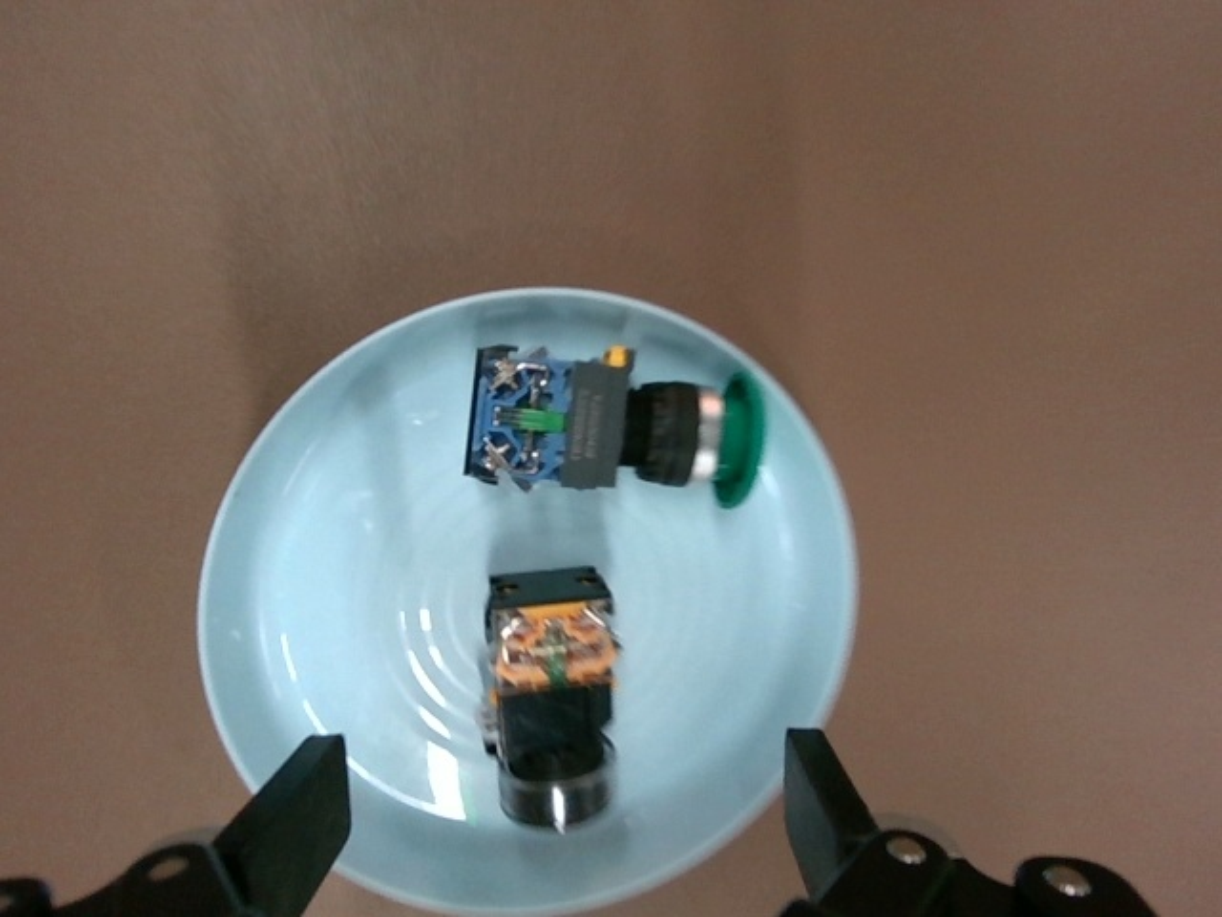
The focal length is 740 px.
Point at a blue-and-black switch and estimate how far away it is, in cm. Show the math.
Pixel: (608, 426)
Endpoints: (471, 409), (762, 434)
Span in pixels = √((762 - 471)² + (434 - 409)²) = 292 px
Physical span ≈ 7.7 cm
Depth = focal length · physical span / span in pixels = 740 · 7.7 / 292 = 19.5 cm
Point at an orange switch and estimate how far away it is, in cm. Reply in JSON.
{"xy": [550, 690], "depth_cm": 20.2}
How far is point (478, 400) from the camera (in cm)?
18.3
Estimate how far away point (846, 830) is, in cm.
11.3
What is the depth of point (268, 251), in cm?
19.6
